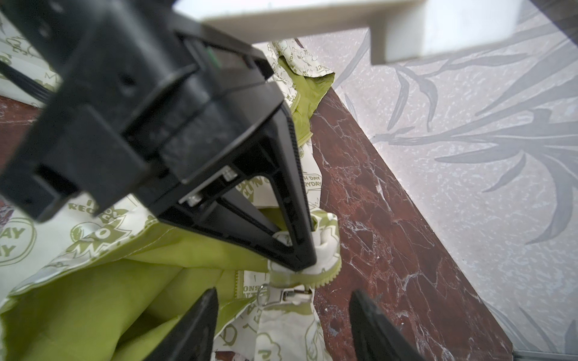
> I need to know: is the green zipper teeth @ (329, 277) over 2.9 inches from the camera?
Yep.
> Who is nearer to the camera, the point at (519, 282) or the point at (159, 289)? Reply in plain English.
The point at (159, 289) is the nearer one.
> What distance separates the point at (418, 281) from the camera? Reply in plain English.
16.1 inches or so.
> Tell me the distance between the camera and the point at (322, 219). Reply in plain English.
Around 5.4 inches.
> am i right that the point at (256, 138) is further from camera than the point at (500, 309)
Nope.
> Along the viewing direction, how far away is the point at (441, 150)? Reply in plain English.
Roughly 19.7 inches.
